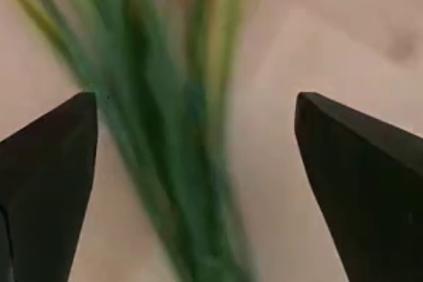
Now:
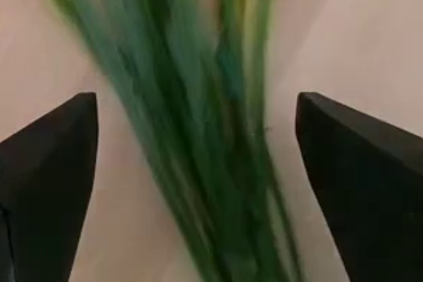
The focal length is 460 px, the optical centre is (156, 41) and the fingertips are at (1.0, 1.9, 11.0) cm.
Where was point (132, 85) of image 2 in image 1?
[116, 113]
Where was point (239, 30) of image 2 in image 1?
[205, 68]
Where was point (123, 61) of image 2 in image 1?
[107, 95]
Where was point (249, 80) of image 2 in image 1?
[213, 110]
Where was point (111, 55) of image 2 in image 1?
[97, 86]
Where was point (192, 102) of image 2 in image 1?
[167, 127]
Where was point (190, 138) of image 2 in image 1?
[164, 157]
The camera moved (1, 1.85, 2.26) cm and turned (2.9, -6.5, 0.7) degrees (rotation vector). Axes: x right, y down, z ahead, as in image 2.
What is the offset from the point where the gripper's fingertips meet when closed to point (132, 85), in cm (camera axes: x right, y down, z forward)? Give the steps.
Same point in image 1: (116, 113)
Lens distortion: small
Without the rotation = (116, 113) rotated by (-2.9, 6.5, -0.7) degrees = (169, 137)
Shift in y = 137 - 85 = 52 px
Pixels from centre = 137 - 41 = 96 px
Depth = (focal length · move down - pixels from centre · move ahead) / shift = (460 · 1.85 - 96 · 2.26) / 52 = (851 - 216.96) / 52 = 634.04 / 52 = 12.2 cm
Right of the camera = (x - centre x) · depth / focal length = (132 - 156) · 12.2 / 460 = -0.6 cm
Down from the camera = (y - centre y) · depth / focal length = (85 - 41) · 12.2 / 460 = 1.2 cm
Offset = (right, down, depth) - fingertips = (-0.6, 1.2, 12.2) - (1.0, 1.9, 11.0) = (-1.6, -0.7, 1.2) cm
If I closed now, would that point be between the fingertips? maybe
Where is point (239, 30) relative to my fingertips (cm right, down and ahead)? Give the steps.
Same point in image 1: (205, 68)
Lens distortion: small
Without the rotation = (205, 68) rotated by (-2.9, 6.5, -0.7) degrees = (259, 91)
Shift in y = 91 - 30 = 61 px
Pixels from centre = 91 - 41 = 50 px
Depth = (focal length · move down - pixels from centre · move ahead) / shift = (460 · 1.85 - 50 · 2.26) / 61 = (851 - 113) / 61 = 738 / 61 = 12.1 cm
Right of the camera = (x - centre x) · depth / focal length = (239 - 156) · 12.1 / 460 = 2.2 cm
Down from the camera = (y - centre y) · depth / focal length = (30 - 41) · 12.1 / 460 = -0.3 cm
Offset = (right, down, depth) - fingertips = (2.2, -0.3, 12.1) - (1.0, 1.9, 11.0) = (1.2, -2.2, 1.1) cm
If I closed now, would that point be between the fingertips? no
